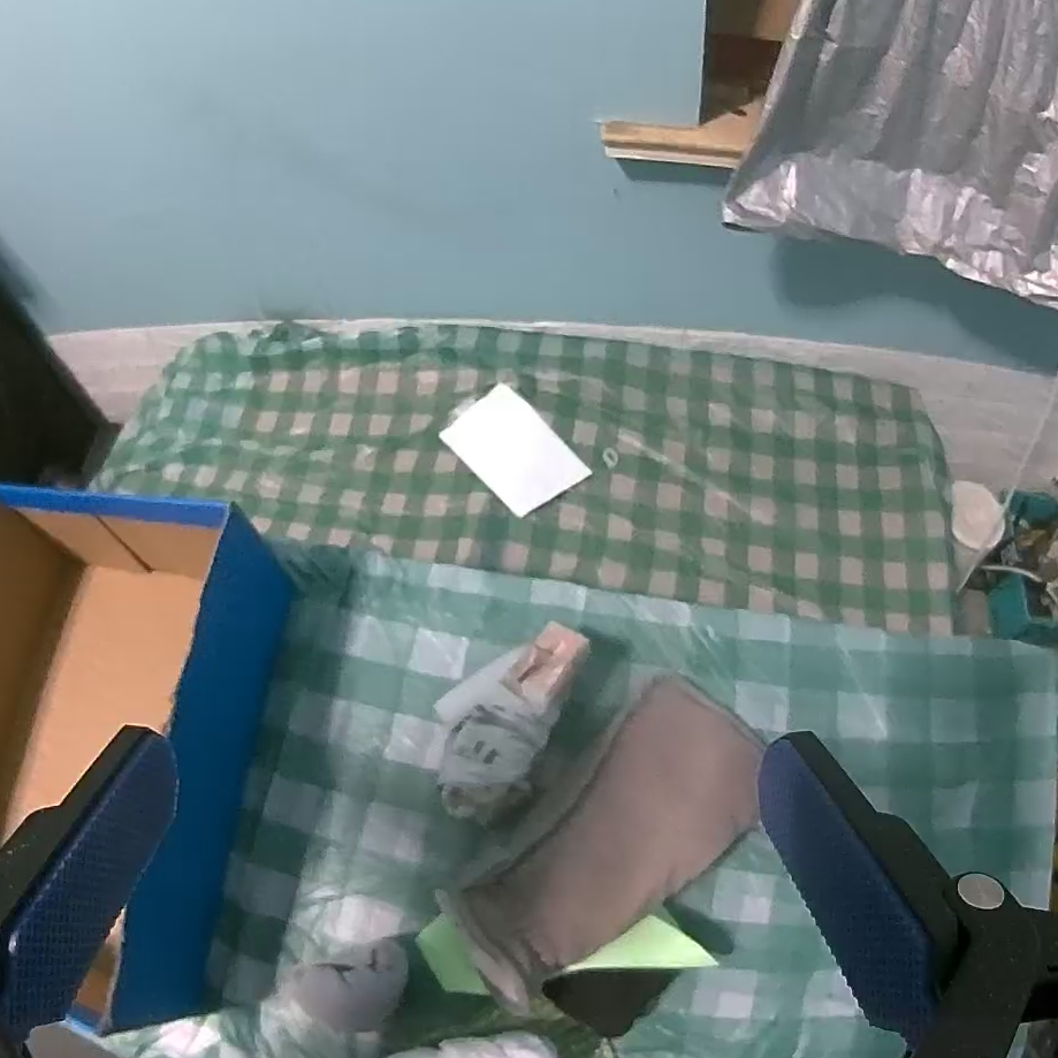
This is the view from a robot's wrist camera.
Input: Pulled directly away from the camera, would the white card at (511, 450) lead the way ahead of the grey sock at (344, 984)?
Output: Yes
Input: To bring the camera into contact with one of the white card at (511, 450) or the grey sock at (344, 984), which needs more travel?
Output: The white card
Input: If only the left half of the picture were blacked out, would the grey sock at (344, 984) be mostly blacked out too?
Output: Yes
Input: Printing this photo line by line beginning at the top, would the grey sock at (344, 984) start printing earlier than the white card at (511, 450)?
Output: No
Input: If you rotated the image a full 360 degrees, which side of the white card at (511, 450) would the grey sock at (344, 984) be on, right or left?
Output: Left
